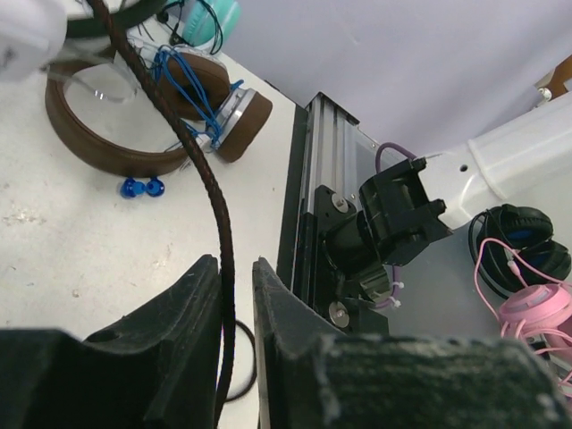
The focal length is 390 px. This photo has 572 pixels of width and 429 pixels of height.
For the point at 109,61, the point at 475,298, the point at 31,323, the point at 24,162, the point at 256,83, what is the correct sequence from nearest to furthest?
the point at 31,323, the point at 24,162, the point at 109,61, the point at 256,83, the point at 475,298

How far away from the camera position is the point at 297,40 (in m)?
0.598

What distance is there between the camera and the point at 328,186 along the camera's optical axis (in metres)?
0.554

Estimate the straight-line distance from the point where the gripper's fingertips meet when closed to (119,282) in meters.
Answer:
0.192

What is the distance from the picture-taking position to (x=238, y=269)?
0.383m

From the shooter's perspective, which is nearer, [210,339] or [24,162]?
[210,339]

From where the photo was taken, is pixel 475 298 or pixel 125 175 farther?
pixel 475 298

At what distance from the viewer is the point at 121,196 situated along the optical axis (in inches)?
13.24

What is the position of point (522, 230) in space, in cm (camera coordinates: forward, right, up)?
(76.1, 43.8, -3.0)

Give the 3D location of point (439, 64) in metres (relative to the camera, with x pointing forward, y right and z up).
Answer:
(0.617, 0.233, 0.229)

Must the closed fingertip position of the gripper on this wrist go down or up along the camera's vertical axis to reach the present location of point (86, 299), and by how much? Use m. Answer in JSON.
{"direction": "down", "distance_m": 0.045}

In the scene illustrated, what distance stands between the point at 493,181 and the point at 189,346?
1.083 ft

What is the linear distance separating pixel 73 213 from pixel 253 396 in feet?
0.703

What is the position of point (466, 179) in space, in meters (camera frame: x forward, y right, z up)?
(0.350, 0.155, 0.030)

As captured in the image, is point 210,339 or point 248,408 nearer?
point 210,339

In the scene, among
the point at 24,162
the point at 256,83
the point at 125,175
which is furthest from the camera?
the point at 256,83

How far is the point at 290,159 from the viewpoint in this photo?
54.1cm

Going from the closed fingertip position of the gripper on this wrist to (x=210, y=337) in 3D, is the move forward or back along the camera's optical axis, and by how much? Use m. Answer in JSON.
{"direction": "back", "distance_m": 0.038}

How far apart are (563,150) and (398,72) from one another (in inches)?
14.14

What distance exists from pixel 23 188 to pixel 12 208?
0.067 feet

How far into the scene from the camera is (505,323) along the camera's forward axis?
638 mm

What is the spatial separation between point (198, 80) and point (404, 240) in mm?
257

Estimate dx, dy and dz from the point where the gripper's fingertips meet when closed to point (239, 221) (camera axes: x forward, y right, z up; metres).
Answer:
(0.268, -0.030, 0.011)

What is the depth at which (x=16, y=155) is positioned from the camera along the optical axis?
29.1 cm

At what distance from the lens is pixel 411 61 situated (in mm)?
616

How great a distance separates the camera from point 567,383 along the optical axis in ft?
2.148

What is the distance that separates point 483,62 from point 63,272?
0.634 meters
